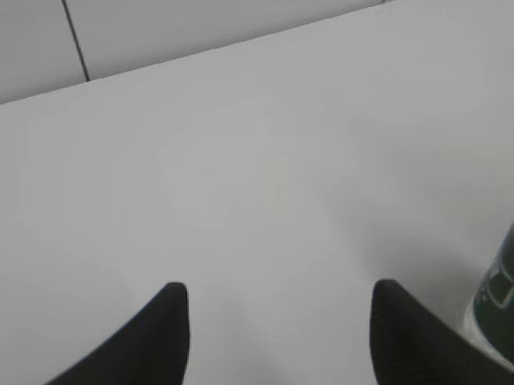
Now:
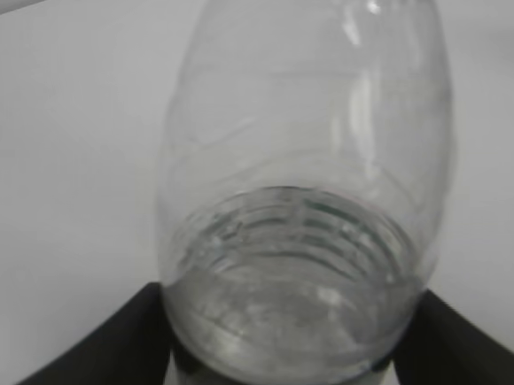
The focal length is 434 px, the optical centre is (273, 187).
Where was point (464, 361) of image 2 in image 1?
on the gripper
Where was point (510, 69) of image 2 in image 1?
out of view
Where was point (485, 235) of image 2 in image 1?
out of view
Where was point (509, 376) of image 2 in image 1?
on the gripper
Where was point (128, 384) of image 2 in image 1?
on the gripper
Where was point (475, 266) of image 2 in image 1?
out of view
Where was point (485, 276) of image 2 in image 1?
out of view
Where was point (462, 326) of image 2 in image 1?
on the gripper
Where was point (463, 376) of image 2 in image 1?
on the gripper
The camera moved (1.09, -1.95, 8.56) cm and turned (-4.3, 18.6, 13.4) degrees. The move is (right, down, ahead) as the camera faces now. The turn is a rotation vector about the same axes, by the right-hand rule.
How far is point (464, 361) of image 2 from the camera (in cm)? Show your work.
Match in image 1: it moves with the camera, so can't triangulate
Depth by eye ≈ 7.9 cm
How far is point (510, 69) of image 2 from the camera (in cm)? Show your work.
Match in image 1: out of view, so can't triangulate
Depth by eye ≈ 39.4 cm
